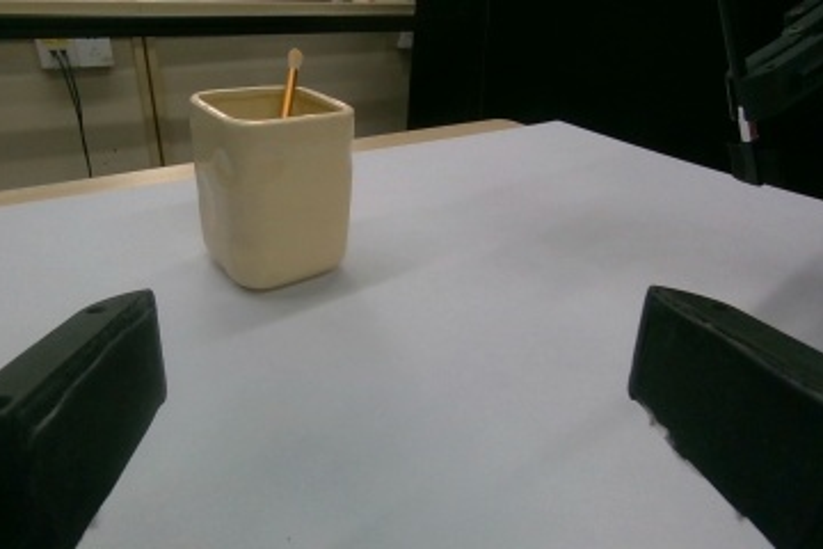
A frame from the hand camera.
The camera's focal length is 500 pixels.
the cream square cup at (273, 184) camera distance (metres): 0.277
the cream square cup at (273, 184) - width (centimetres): 9.7
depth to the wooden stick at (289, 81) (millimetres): 330
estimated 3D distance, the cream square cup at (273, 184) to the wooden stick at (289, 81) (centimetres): 9.5
